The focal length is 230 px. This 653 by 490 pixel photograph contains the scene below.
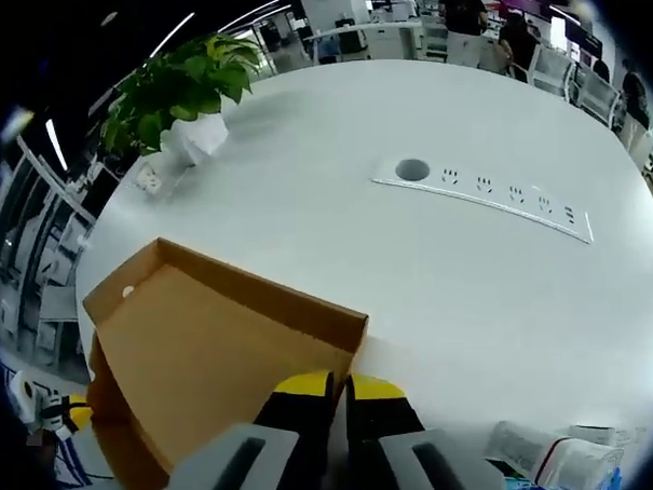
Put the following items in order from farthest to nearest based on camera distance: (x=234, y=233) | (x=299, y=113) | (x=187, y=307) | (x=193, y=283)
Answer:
(x=299, y=113), (x=234, y=233), (x=193, y=283), (x=187, y=307)

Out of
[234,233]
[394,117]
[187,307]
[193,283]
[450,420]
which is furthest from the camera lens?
[394,117]

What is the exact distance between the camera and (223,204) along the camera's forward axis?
12.65 inches

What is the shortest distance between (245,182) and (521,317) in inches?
15.17

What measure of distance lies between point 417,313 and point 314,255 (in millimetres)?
111

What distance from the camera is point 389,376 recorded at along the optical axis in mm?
149

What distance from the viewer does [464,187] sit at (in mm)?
217

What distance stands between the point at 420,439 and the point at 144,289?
330 mm

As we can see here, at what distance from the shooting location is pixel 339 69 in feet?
1.861

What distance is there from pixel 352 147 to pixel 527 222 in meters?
0.244

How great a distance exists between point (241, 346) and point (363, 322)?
0.104 metres

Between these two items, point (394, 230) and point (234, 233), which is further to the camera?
point (234, 233)

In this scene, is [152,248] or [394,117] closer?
[152,248]

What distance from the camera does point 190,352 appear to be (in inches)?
6.42

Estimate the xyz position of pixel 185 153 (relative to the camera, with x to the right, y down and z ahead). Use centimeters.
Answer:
(-32.6, -21.6, 42.4)

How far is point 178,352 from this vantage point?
0.164 metres

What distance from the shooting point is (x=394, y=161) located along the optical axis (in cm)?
26.4

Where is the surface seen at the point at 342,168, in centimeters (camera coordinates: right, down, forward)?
(2.0, -9.8, 28.1)

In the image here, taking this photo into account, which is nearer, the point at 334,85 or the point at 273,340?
the point at 273,340

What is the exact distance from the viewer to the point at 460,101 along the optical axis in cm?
31.8

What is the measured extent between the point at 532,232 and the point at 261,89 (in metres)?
0.883

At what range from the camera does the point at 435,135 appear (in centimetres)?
27.5

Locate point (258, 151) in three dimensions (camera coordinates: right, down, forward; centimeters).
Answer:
(-12.3, -17.0, 37.7)
